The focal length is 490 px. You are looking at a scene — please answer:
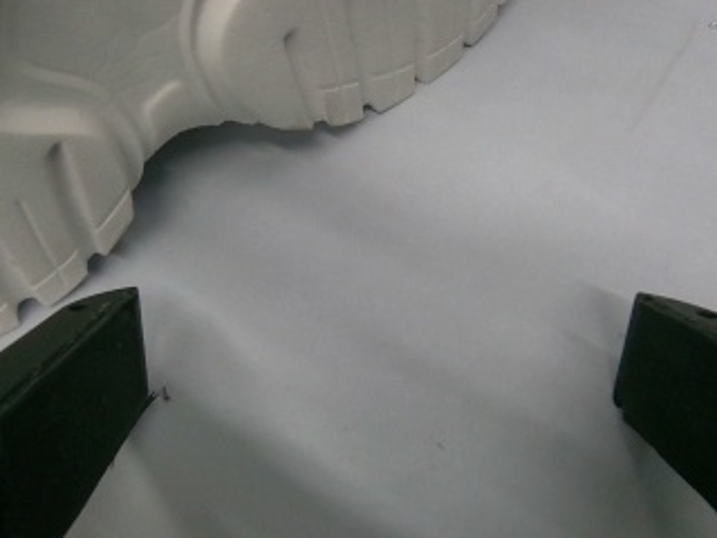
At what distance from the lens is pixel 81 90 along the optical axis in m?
0.109

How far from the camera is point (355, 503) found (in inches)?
4.33

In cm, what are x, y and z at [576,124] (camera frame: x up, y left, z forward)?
(4.1, -6.2, 14.1)

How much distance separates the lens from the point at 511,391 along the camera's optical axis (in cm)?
11.8

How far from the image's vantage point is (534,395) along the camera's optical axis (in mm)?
117

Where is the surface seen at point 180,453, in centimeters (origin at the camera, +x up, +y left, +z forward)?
(-4.5, 4.3, 11.5)

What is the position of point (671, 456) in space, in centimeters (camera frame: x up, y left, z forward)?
(-3.0, -5.0, 8.0)

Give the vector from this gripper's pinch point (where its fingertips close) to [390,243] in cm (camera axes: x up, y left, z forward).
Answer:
(1.3, -0.6, 2.0)

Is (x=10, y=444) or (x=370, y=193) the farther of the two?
(x=370, y=193)

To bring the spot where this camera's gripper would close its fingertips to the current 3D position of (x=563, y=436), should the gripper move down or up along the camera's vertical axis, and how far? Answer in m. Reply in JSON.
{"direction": "down", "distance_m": 0.032}

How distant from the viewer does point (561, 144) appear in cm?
14.0

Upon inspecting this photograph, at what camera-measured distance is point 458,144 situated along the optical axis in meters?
0.143

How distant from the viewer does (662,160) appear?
13.6 cm

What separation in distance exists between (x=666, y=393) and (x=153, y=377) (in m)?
0.112

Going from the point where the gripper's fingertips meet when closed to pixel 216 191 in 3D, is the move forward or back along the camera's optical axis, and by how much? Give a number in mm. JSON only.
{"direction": "forward", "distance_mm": 30}

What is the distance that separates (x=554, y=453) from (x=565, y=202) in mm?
65

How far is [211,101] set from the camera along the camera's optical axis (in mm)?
131

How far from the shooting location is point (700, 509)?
0.089 m

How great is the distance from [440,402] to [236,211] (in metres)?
0.076

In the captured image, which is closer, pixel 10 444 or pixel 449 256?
pixel 10 444

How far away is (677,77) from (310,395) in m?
0.136

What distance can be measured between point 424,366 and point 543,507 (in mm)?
39

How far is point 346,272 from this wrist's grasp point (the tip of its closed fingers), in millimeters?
20

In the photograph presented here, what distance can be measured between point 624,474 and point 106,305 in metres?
0.113
